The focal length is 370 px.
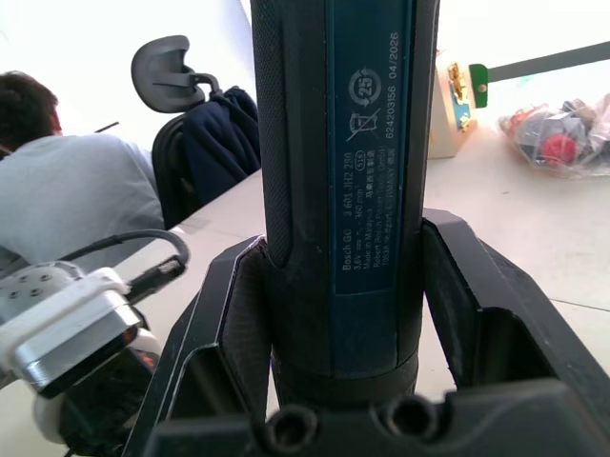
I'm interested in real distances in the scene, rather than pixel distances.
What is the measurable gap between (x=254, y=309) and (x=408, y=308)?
33mm

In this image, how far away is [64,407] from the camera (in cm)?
15.1

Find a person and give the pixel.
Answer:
(76, 206)

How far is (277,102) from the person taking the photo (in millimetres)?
66

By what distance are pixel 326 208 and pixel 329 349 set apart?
3.2 cm

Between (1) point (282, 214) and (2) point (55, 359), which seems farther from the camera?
(2) point (55, 359)

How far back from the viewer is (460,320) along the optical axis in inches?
2.44

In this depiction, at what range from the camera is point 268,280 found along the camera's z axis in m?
0.084

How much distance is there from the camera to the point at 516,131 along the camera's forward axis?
1.401ft

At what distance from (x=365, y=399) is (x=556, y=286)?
0.847 feet

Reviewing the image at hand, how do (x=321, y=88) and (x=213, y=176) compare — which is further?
(x=213, y=176)

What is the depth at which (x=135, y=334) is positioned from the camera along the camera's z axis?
0.129 m

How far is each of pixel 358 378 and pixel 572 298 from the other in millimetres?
253

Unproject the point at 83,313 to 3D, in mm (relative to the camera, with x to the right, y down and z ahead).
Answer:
(-73, 28, 119)

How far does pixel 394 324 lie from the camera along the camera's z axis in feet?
0.262

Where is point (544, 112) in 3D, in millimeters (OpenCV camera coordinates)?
(269, -129, 411)

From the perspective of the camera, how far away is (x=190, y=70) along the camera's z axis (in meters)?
0.963

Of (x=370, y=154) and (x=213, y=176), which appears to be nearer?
(x=370, y=154)
